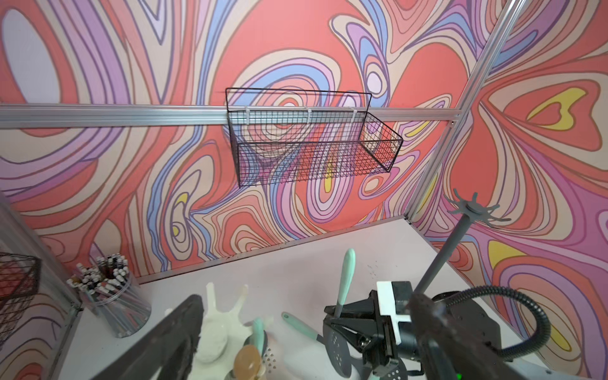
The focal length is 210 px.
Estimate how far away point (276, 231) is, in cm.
76.7
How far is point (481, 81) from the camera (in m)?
0.687
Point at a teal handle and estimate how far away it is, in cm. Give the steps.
Pixel: (292, 321)
Endpoints: (281, 314), (316, 337)
Apparent span = sqrt((316 - 281)^2 + (337 - 314)^2) = 42 px
Actual span ≈ 10.6 cm
Depth = focal length * actual span / apparent span = 210 * 10.6 / 42 = 53.0 cm
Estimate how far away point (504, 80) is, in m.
0.642
